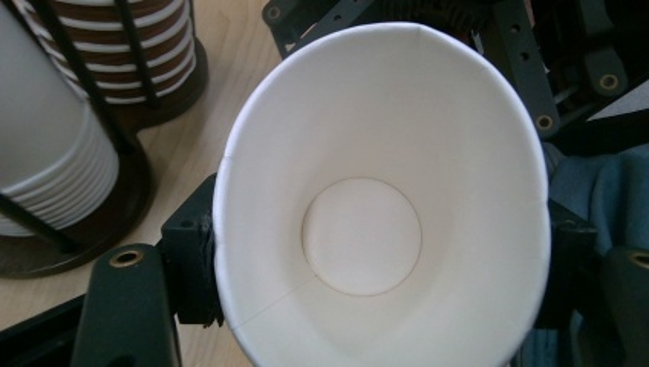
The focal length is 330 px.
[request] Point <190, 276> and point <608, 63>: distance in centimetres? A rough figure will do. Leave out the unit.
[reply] 16
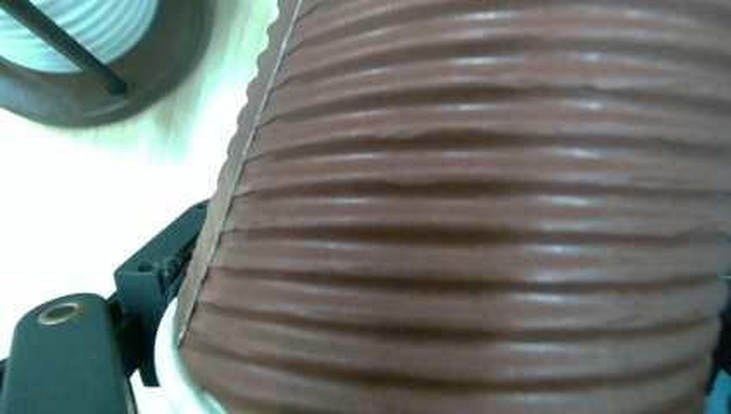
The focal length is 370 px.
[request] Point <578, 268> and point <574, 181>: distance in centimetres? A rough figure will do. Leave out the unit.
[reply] 1
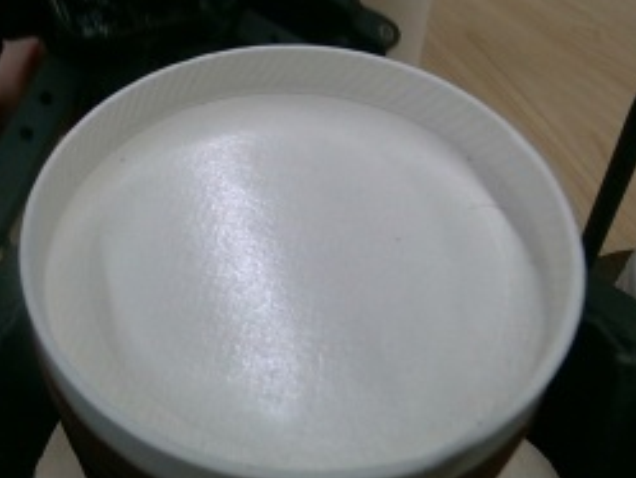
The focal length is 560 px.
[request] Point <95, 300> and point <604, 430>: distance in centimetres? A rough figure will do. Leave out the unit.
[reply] 7
